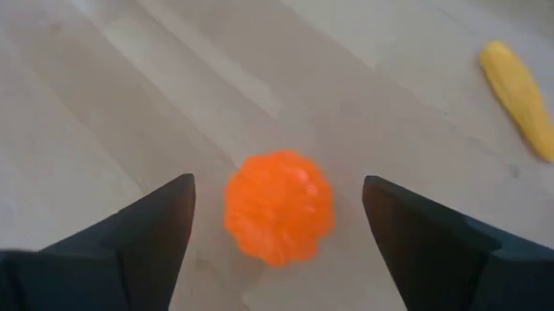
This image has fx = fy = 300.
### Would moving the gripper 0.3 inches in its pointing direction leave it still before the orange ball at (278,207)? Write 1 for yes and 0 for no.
1

